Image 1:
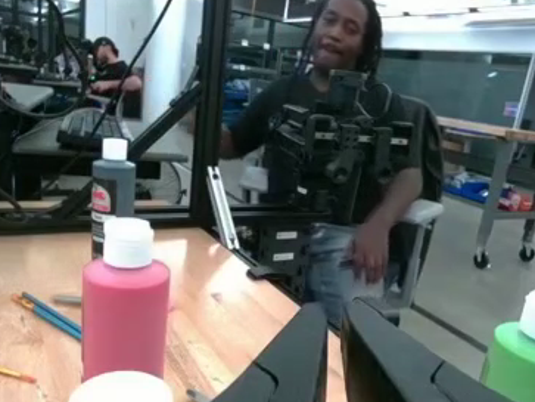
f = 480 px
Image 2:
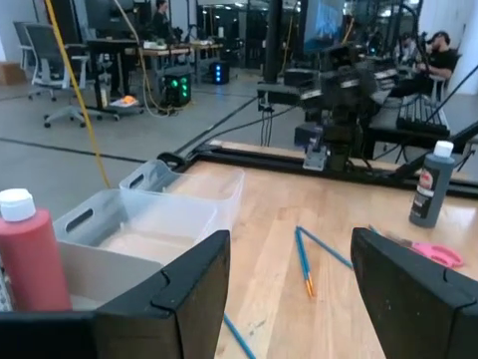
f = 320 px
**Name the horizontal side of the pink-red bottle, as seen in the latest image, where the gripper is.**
right

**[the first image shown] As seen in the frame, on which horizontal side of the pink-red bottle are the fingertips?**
right

